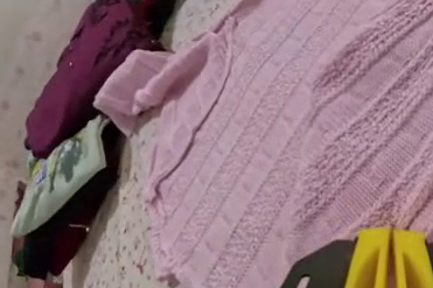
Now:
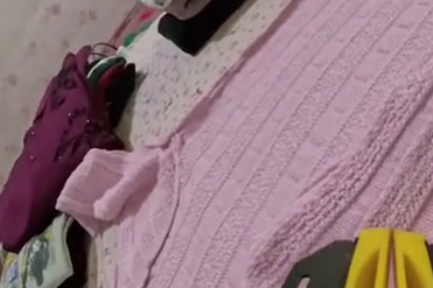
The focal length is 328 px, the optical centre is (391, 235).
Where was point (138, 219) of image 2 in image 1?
[182, 101]
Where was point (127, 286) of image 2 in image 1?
[167, 157]
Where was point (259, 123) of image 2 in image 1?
out of view
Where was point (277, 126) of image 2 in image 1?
out of view
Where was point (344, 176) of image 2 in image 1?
[414, 2]
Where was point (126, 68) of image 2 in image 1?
out of view
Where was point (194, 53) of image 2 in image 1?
out of view
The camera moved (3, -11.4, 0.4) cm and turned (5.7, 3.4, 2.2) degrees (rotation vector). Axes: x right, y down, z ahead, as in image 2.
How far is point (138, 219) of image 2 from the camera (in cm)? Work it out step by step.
In image 1: (182, 101)
Lens distortion: too large to triangulate
Depth by eye ≈ 37.0 cm
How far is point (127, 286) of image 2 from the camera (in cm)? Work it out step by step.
In image 1: (167, 157)
Lens distortion: too large to triangulate
Depth by eye ≈ 33.0 cm
